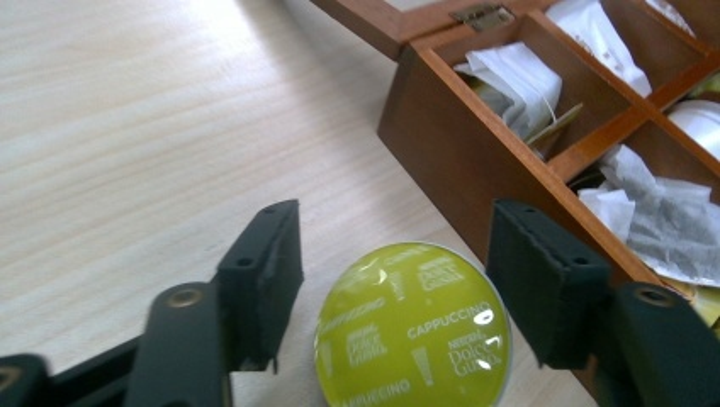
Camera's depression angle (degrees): 60°
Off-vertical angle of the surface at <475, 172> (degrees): 0°
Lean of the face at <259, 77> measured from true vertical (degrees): 90°
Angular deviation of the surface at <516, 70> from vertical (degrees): 76°
